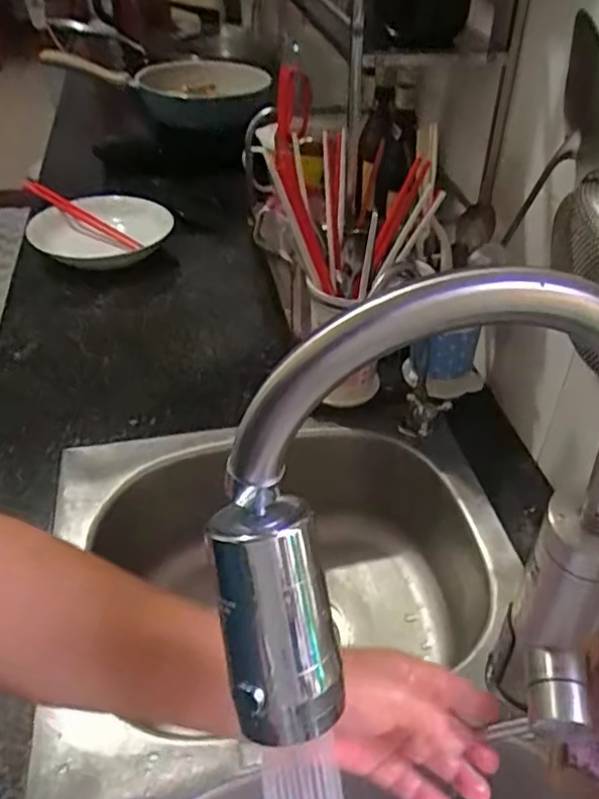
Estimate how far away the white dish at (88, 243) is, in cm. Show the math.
Edges: (25, 230), (172, 230)
Actual span ≈ 23.4 cm
Span in the image = 172 - 25 = 147 px
Focal length ≈ 640 px
Depth = focal length * actual span / span in the image = 640 * 23.4 / 147 = 101.9 cm
